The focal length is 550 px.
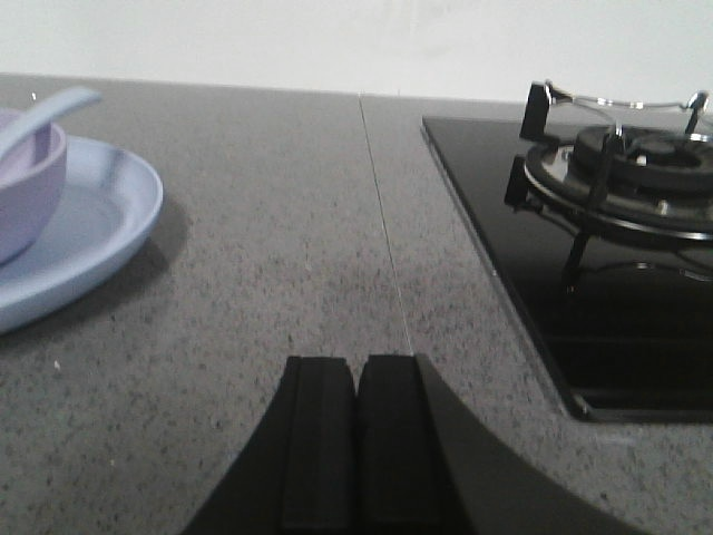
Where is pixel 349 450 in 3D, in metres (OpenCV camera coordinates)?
(-0.001, 0.030, 0.082)

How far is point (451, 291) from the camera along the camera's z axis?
298mm

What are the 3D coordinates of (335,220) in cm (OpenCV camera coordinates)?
(-1.3, -1.9, 36.2)

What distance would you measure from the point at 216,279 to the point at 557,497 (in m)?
0.246

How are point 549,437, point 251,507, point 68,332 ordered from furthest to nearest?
point 68,332, point 549,437, point 251,507

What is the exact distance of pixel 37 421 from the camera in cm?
20.4

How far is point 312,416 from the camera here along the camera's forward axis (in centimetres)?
8.8

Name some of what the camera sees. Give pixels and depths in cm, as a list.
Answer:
- spoon [46,110]: 29.7 cm
- black gas hob [602,223]: 36.5 cm
- bowl [28,185]: 24.7 cm
- plate [101,223]: 30.9 cm

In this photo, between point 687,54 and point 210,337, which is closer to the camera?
point 210,337

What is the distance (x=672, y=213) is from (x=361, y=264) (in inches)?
8.45

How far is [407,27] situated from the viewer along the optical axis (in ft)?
2.079

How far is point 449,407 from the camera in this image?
0.091m

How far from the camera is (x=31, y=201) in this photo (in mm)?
255

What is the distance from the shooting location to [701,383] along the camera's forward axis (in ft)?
0.797

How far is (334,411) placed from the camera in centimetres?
9.0

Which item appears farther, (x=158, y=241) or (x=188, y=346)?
(x=158, y=241)

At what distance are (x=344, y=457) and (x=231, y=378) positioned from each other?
161 mm

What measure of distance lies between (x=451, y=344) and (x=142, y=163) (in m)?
0.221
